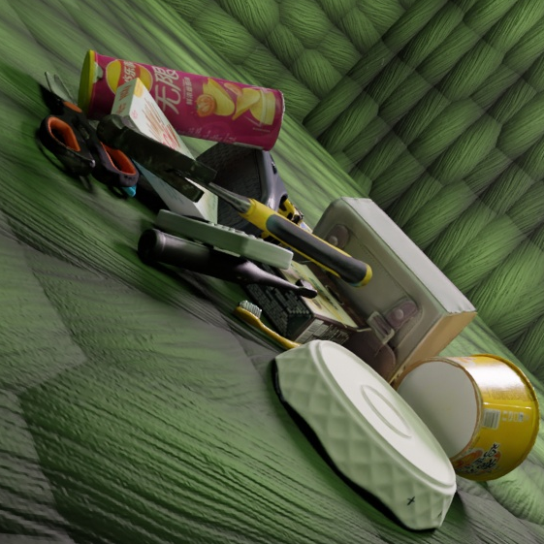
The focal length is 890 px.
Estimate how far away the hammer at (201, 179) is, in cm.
84.8
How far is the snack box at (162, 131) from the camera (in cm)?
88.9
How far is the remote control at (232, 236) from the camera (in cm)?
80.6
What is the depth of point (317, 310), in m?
0.919
